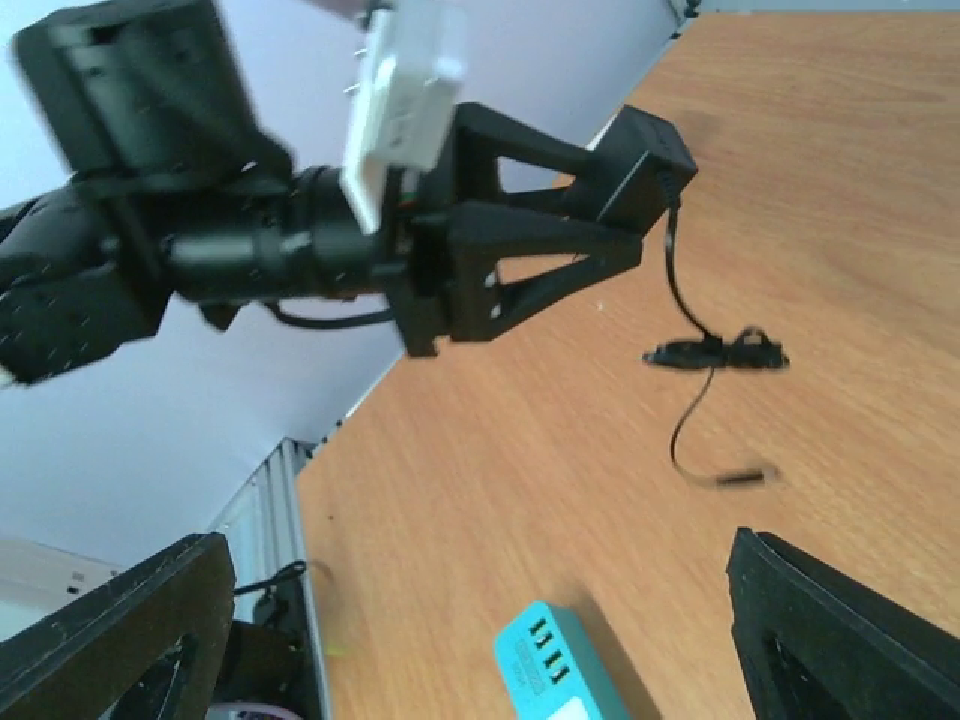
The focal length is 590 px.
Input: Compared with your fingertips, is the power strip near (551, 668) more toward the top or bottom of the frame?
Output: bottom
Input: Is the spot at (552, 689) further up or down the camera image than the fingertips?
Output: down
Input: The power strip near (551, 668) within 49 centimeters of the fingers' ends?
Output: yes
